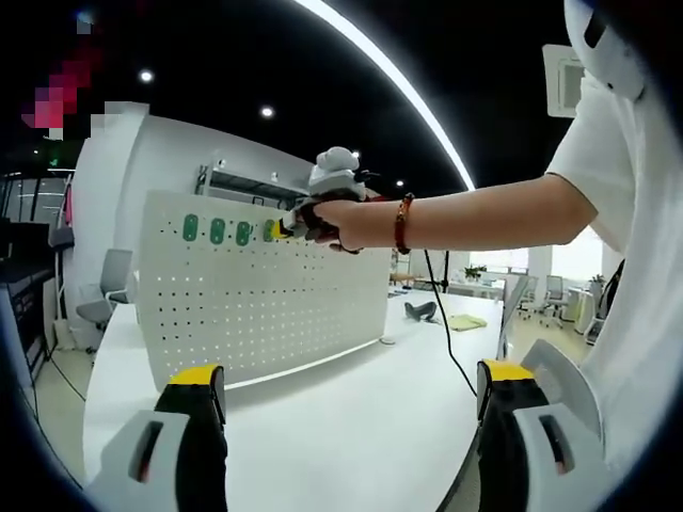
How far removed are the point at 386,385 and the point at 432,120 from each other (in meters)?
2.494

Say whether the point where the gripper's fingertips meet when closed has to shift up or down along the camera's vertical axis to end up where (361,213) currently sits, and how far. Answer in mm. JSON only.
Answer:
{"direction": "up", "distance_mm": 106}

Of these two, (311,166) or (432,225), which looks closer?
(432,225)

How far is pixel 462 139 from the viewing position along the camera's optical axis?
9.286 ft

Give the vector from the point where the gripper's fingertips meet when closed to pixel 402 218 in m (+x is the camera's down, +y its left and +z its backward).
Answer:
(-0.096, -0.061, -0.105)

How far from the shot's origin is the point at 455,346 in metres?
0.711

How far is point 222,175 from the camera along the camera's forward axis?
1.989m

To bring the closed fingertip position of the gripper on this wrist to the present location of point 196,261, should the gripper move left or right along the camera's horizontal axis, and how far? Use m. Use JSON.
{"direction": "left", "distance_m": 0.252}

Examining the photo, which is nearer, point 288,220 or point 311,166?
point 288,220

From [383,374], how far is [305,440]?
29.2 cm

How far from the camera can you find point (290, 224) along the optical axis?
1.104 ft

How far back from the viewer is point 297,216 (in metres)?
0.334

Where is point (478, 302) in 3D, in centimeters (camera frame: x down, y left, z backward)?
(33.8, -108.0, -161.0)

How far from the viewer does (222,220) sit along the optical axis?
35.1cm

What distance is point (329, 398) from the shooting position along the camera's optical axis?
1.312 ft

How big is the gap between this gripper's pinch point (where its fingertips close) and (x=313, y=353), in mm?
463

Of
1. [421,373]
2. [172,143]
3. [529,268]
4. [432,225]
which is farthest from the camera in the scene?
[529,268]

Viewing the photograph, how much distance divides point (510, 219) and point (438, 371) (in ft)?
1.627

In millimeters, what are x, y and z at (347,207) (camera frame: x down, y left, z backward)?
(-68, 0, -279)

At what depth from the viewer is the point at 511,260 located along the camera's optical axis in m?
4.624

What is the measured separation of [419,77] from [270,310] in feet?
8.744

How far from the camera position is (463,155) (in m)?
3.322

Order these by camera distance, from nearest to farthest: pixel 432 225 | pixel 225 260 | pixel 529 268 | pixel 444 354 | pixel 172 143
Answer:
1. pixel 432 225
2. pixel 225 260
3. pixel 444 354
4. pixel 172 143
5. pixel 529 268

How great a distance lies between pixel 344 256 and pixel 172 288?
1.380 ft

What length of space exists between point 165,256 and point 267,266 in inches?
8.02

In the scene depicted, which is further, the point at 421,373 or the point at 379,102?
the point at 379,102

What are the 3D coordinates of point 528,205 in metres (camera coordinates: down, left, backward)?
(-0.054, -0.174, -0.160)
